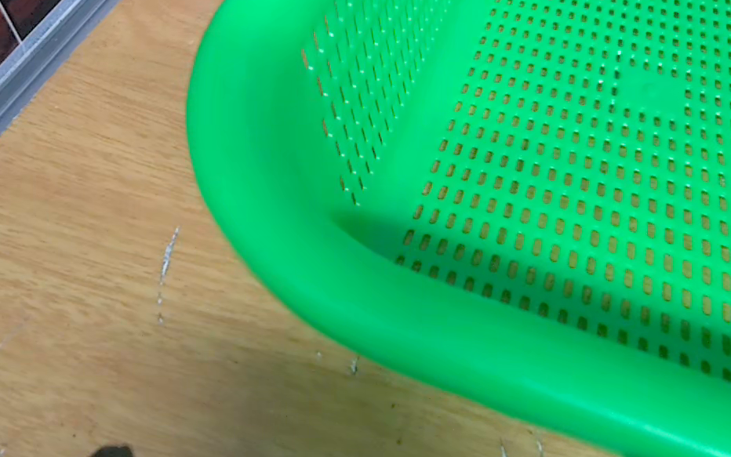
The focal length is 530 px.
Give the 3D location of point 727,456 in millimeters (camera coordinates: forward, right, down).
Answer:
(77, 51, 30)

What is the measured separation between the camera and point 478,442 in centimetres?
17.2

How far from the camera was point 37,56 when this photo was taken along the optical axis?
12.64 inches

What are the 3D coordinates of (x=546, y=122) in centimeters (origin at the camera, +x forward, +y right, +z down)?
(23.1, 8.1, -4.5)

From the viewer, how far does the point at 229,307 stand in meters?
0.19

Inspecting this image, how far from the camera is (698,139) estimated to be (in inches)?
8.86

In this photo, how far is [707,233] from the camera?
0.662 feet

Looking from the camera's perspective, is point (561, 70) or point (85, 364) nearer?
point (85, 364)

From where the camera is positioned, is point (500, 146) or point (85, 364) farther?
point (500, 146)

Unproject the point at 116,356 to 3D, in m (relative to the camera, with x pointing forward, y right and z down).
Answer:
(0.186, -0.085, 0.040)

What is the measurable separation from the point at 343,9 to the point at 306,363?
10.9 cm

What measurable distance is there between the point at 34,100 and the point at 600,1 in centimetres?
29.0

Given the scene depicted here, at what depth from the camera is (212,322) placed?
0.19 meters

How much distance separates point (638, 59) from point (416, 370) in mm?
228

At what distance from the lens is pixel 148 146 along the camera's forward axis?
232mm

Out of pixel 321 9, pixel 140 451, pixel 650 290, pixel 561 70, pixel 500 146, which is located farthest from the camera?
pixel 561 70

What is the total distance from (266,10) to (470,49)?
0.15 m

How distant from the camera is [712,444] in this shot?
0.08 m

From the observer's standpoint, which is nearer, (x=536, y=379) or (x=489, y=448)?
(x=536, y=379)

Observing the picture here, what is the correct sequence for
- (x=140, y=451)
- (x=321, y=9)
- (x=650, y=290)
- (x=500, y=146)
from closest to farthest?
(x=321, y=9) → (x=140, y=451) → (x=650, y=290) → (x=500, y=146)

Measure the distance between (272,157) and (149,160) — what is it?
0.462 ft

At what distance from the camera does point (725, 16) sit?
270 millimetres
